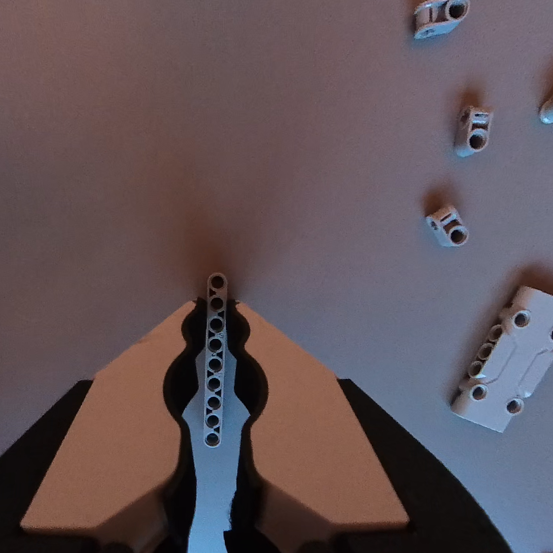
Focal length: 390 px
What is the direct line distance between point (49, 431) and point (50, 342)? (in centimetres) Answer in JSON. -> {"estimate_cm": 8.8}
Does the camera see point (50, 342) at a greater distance than point (312, 518)? Answer in JSON. -> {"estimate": true}
Along the viewing direction, how far away is point (546, 448)? (in centimetres) Answer in JSON. -> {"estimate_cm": 17.9}
